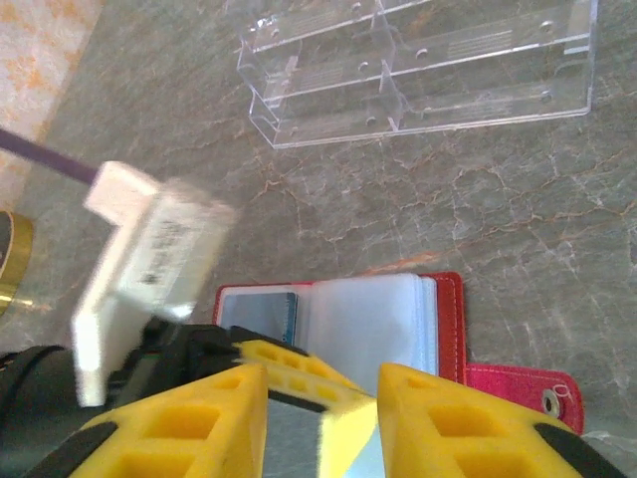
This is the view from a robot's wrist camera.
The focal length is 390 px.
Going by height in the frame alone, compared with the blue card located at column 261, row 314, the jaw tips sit lower.
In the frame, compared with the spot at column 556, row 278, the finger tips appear lower.
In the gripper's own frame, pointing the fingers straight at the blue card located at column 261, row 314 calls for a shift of 3.7 cm to the left and 7.2 cm down.
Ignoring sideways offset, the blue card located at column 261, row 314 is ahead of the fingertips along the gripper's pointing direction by 12.1 cm.
